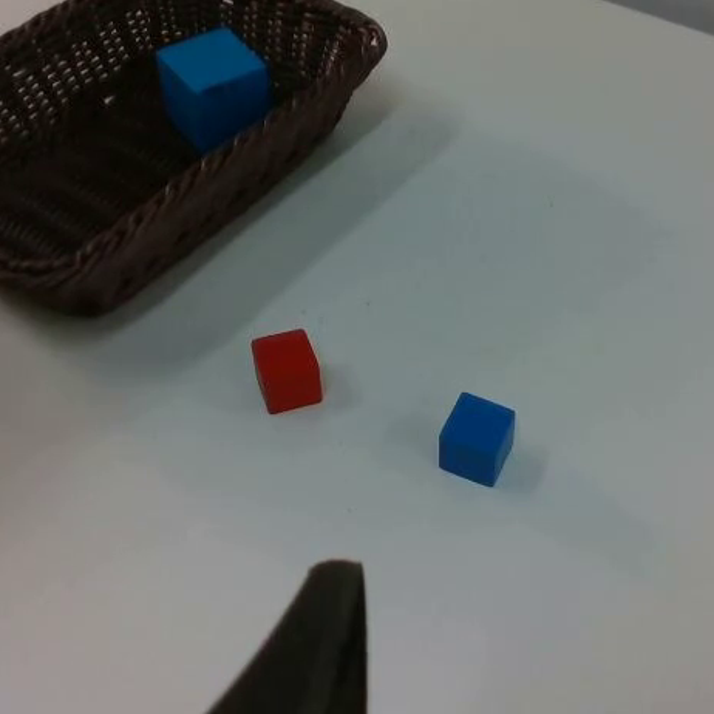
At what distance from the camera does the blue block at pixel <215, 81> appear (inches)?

About 22 in

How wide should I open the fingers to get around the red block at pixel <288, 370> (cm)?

About 3 cm

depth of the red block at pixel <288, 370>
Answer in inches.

About 18 in

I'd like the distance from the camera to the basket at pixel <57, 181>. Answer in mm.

About 589 mm

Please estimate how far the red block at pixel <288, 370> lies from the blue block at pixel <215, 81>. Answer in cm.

About 20 cm

